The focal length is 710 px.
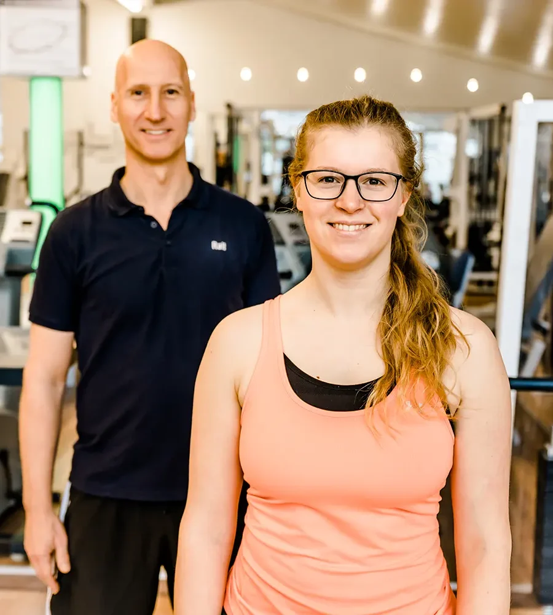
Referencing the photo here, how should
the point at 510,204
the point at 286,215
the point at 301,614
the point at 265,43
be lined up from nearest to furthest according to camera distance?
the point at 301,614
the point at 510,204
the point at 286,215
the point at 265,43

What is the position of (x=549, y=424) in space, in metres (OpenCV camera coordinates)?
(1.56, 0.67, 4.06)

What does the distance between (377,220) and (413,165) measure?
13cm

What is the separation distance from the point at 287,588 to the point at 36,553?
2.34 ft

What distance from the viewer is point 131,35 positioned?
25.3 feet

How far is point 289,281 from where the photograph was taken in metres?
5.14

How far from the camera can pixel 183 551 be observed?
1126 millimetres

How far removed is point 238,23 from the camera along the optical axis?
10648 mm

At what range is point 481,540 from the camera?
1065 mm

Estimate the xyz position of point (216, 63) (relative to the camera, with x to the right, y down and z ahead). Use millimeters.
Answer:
(-894, -3636, 10594)

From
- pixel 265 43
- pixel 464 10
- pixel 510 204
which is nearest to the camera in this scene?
pixel 510 204

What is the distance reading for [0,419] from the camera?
339 cm

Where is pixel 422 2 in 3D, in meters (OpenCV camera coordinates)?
(1.72, -3.58, 8.35)

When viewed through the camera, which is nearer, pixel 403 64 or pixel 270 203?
pixel 270 203

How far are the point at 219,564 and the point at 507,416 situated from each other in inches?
19.9

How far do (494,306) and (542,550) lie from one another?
6.20 m

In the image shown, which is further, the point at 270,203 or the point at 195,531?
the point at 270,203

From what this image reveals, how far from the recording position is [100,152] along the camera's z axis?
10500 millimetres

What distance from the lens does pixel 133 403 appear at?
149 centimetres

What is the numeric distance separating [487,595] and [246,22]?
1071 centimetres

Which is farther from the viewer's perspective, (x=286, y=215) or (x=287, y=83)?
(x=287, y=83)

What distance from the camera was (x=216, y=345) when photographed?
3.57 ft

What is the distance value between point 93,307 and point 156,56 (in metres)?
0.56
